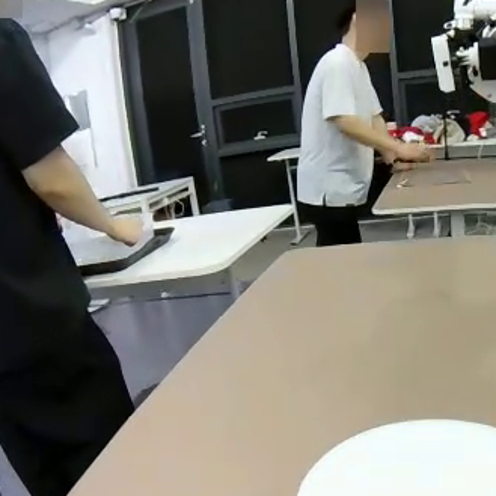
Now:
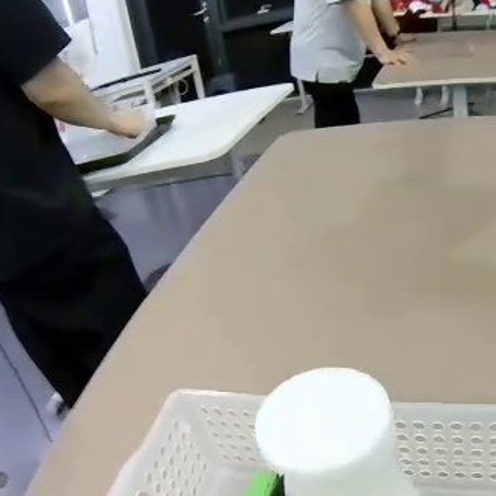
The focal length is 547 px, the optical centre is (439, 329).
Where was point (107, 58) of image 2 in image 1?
[106, 172]
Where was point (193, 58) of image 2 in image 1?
[190, 180]
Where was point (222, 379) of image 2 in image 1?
[228, 495]
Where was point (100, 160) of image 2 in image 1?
[97, 264]
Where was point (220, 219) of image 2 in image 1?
[223, 328]
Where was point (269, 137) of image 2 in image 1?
[262, 265]
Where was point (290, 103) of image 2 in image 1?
[284, 233]
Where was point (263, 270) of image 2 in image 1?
[271, 381]
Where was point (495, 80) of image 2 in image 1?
[491, 206]
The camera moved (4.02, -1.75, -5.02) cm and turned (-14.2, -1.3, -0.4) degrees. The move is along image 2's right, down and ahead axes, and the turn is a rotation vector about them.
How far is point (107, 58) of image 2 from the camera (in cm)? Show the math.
In image 1: (106, 172)
Lens distortion: too large to triangulate
Depth ~ 421.8 cm
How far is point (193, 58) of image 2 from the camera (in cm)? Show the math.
In image 1: (190, 180)
Lens distortion: too large to triangulate
Depth ~ 363.1 cm
